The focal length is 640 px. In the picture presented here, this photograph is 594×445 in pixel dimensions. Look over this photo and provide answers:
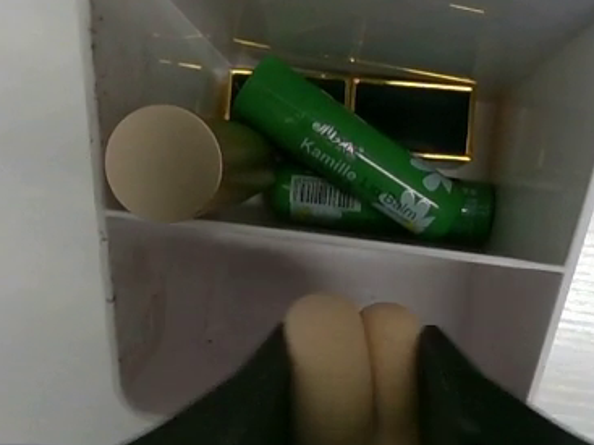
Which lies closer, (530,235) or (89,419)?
(530,235)

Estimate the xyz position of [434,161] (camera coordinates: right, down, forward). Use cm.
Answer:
(4.2, -1.9, 19.4)

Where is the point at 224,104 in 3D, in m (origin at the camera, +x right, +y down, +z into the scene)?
(-0.022, -0.037, 0.203)

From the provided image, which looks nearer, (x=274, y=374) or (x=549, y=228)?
(x=274, y=374)

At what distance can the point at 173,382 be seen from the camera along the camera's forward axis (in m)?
0.17

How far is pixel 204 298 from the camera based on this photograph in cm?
21.2

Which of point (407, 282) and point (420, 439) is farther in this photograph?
point (407, 282)

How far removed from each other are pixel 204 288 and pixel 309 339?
0.300 ft

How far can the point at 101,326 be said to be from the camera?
226 mm

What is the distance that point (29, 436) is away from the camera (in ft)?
0.75

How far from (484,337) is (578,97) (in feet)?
0.26

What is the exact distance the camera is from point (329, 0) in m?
0.14

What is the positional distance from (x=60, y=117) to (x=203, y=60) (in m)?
0.08

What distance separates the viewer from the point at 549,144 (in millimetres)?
143

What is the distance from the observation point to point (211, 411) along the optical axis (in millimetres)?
93

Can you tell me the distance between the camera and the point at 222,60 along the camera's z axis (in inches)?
7.66

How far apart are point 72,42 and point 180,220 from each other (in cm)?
14.0
